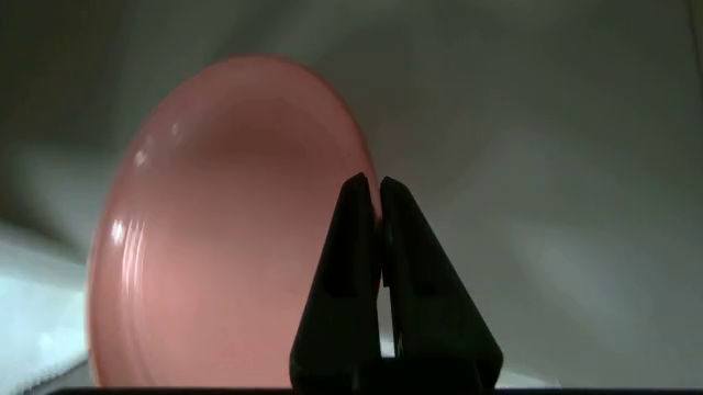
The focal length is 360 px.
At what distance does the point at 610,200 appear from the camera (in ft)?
0.60

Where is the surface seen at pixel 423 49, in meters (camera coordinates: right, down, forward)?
(0.047, -0.097, 0.233)

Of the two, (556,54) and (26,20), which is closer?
(556,54)

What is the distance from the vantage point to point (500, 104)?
0.707ft

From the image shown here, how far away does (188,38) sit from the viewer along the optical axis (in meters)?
0.31

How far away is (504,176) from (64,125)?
35.4 centimetres

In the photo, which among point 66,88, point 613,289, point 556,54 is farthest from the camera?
point 66,88

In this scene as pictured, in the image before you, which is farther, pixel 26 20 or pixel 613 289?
pixel 26 20

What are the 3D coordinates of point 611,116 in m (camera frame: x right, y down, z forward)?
(0.144, -0.046, 0.198)

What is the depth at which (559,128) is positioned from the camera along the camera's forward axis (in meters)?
0.20

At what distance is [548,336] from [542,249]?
0.137 feet

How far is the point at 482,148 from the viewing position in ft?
0.67

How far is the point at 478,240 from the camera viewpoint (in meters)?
0.19

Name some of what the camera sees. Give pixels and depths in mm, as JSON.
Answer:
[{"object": "pale cabinet wall", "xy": [571, 165], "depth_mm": 194}]

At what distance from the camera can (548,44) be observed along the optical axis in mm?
225

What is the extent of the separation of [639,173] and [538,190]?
48 mm

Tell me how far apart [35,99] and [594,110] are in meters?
0.45

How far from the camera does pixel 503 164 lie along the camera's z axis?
0.658ft
